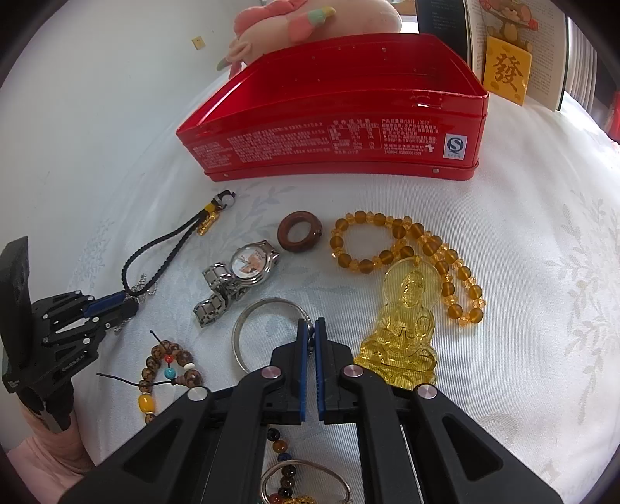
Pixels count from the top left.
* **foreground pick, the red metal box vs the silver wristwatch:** the red metal box
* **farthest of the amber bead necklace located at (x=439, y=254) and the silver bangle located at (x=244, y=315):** the silver bangle
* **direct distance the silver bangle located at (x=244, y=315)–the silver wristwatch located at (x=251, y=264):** 0.033 meters
